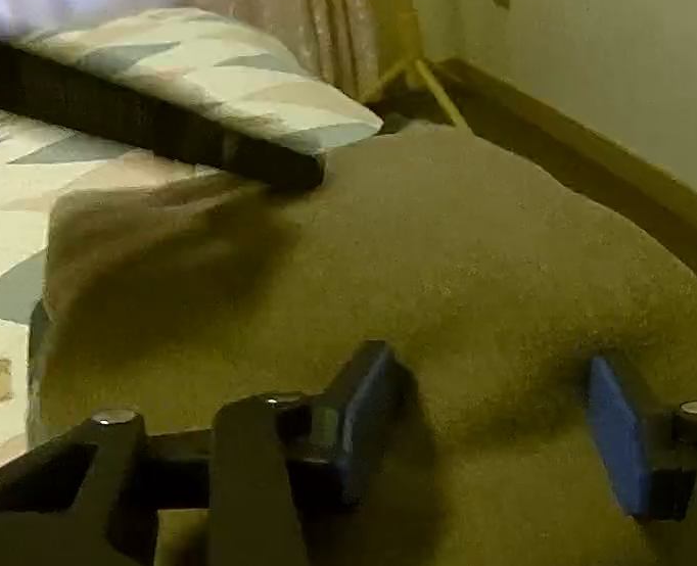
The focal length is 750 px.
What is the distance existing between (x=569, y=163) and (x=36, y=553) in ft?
6.050

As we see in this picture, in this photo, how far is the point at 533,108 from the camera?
1.955m

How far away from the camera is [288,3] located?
1.906 metres

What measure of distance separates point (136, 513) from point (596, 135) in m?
1.815

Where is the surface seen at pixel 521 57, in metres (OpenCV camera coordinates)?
(0.457, -0.601, 1.937)

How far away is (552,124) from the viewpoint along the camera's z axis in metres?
1.888

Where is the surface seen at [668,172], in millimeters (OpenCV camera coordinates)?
(692, -234, 1539)

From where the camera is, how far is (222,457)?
0.086m

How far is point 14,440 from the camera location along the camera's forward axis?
1.395 ft

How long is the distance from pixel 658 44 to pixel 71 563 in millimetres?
1562

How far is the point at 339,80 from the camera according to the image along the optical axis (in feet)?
6.783

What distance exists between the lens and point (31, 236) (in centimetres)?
58.9

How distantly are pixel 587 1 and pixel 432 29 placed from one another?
0.733 meters

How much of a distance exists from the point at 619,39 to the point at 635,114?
174 millimetres

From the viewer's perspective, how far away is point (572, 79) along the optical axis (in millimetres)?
1746

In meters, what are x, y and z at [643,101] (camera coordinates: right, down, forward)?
(0.633, -0.388, 1.524)

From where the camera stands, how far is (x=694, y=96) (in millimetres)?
1358

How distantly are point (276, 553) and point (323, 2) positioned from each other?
2.015 meters
